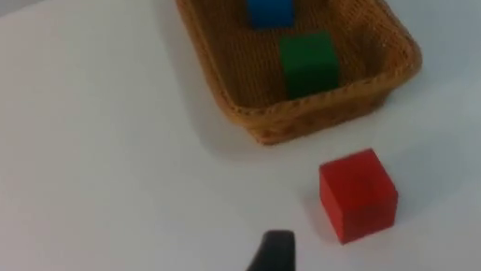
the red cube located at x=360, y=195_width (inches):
2.5
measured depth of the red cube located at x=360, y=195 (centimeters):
44.9
